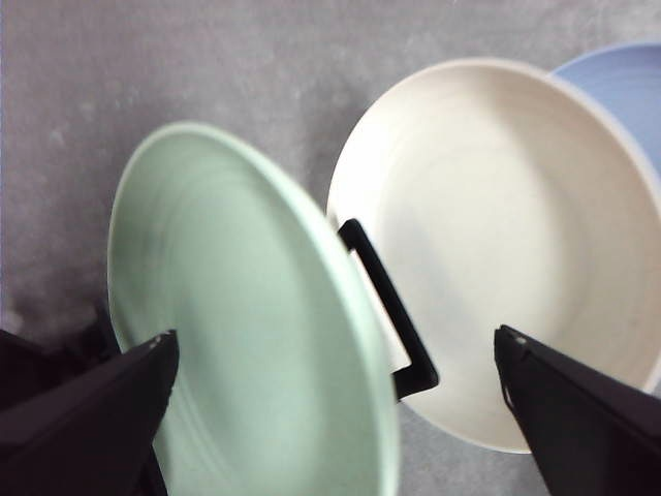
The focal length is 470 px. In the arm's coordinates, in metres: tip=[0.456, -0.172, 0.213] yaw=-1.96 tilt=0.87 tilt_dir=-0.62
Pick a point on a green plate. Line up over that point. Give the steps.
Green plate: pixel (248, 332)
Spot straight below the gripper: (299, 401)
Gap right in the image ≈ -0.021 m
Gap up in the image ≈ 0.029 m
Image right, in the arm's axes = (cos(yaw), sin(yaw)) = (cos(-1.96), sin(-1.96)) = (-0.379, -0.925)
Image up, in the arm's axes = (-sin(yaw), cos(yaw)) = (0.925, -0.379)
Move = gap right × image right + gap up × image up = -0.021 × (-0.379, -0.925) + 0.029 × (0.925, -0.379) = (0.035, 0.008) m
Target = tip + move = (0.456, -0.172) + (0.035, 0.008) = (0.491, -0.164) m
Distance to move = √(0.035² + 0.008²) = 0.036 m
Lined up already (within 0.02 m)? 0.036 ≥ 0.02, so no
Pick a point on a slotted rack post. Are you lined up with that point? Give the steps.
Slotted rack post: pixel (394, 310)
Spot straight below the gripper: (299, 401)
Gap right in the image ≈ 0.063 m
Gap up in the image ≈ 0.062 m
Image right, in the arm's axes = (cos(yaw), sin(yaw)) = (cos(-1.96), sin(-1.96)) = (-0.379, -0.925)
Image up, in the arm's axes = (-sin(yaw), cos(yaw)) = (0.925, -0.379)
Move = gap right × image right + gap up × image up = 0.063 × (-0.379, -0.925) + 0.062 × (0.925, -0.379) = (0.033, -0.082) m
Target = tip + move = (0.456, -0.172) + (0.033, -0.082) = (0.489, -0.254) m
Distance to move = √(0.033² + (-0.082)²) = 0.088 m
Lined up (within 0.02 m)? 0.088 ≥ 0.02, so no
